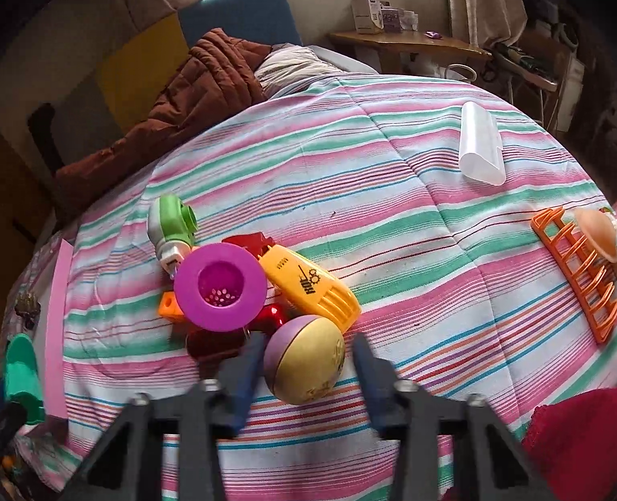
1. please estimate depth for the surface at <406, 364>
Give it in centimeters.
12.7 cm.
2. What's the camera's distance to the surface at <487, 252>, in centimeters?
15.1 cm.
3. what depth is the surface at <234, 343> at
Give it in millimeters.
About 138 mm.
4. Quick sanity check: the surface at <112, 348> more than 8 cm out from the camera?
yes
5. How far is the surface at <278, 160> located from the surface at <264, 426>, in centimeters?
Close to 25.4 cm.
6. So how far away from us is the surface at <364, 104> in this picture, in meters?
0.310 m from the camera.
